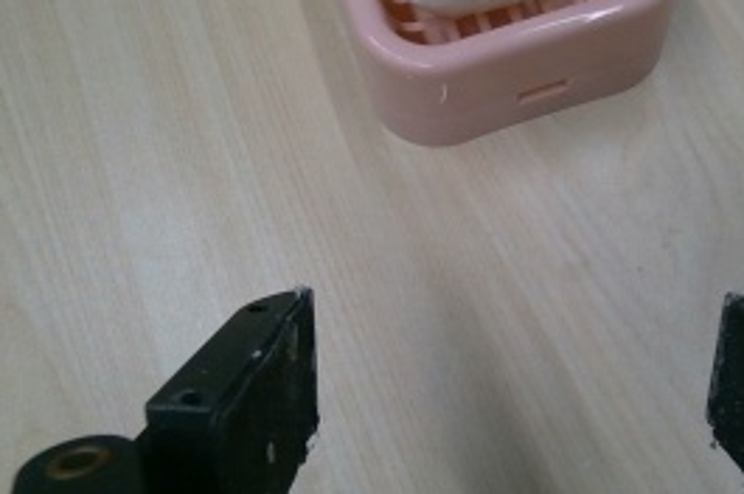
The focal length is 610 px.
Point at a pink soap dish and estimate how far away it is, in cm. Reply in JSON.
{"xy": [470, 74], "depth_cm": 14.6}
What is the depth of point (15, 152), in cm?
17.9
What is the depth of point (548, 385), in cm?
15.2
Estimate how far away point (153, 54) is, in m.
0.185
